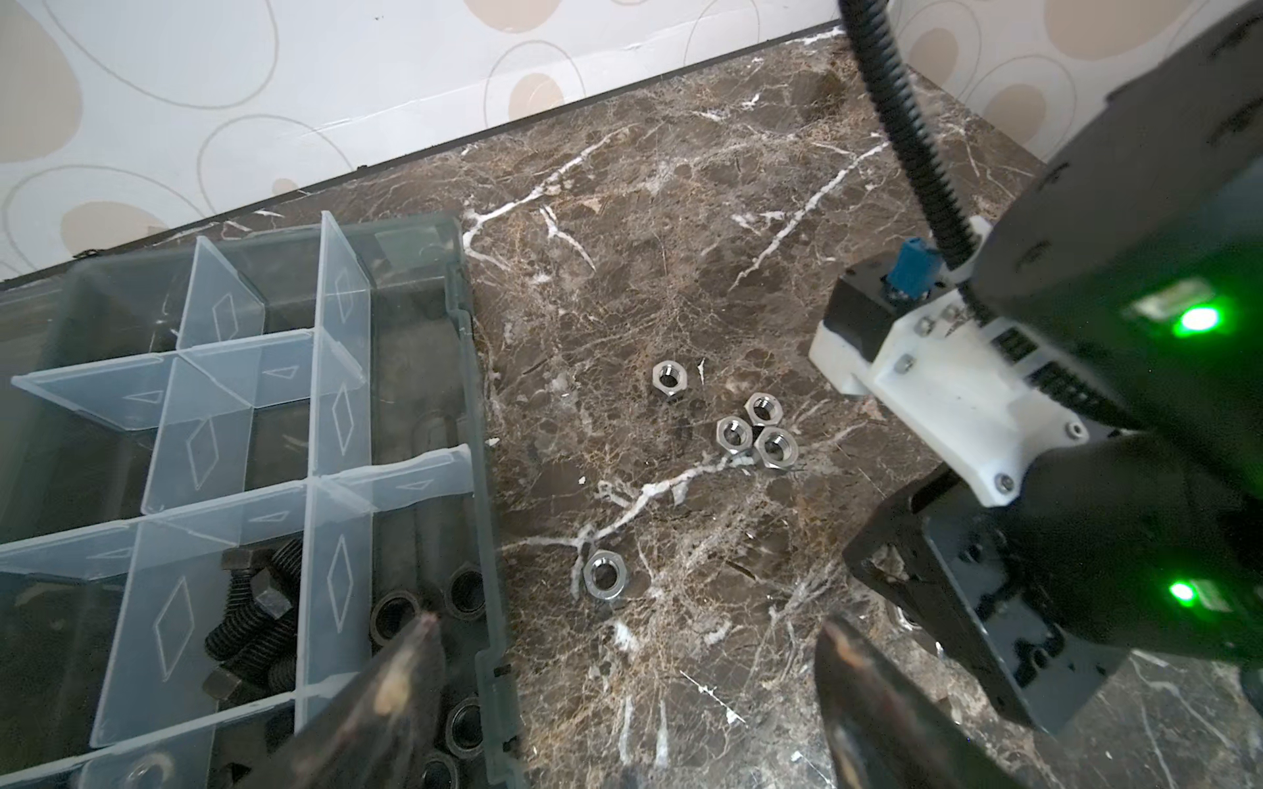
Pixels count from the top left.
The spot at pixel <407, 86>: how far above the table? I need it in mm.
approx. 25 mm
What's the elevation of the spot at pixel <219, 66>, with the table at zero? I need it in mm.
approx. 64 mm
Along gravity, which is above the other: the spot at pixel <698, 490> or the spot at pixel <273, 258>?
the spot at pixel <273, 258>
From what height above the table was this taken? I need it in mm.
approx. 245 mm
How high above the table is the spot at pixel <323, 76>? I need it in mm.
approx. 45 mm
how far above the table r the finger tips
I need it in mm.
approx. 137 mm
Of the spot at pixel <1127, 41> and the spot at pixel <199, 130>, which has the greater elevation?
the spot at pixel <1127, 41>
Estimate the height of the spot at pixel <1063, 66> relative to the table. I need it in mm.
approx. 29 mm
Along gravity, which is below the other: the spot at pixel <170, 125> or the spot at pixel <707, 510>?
the spot at pixel <707, 510>
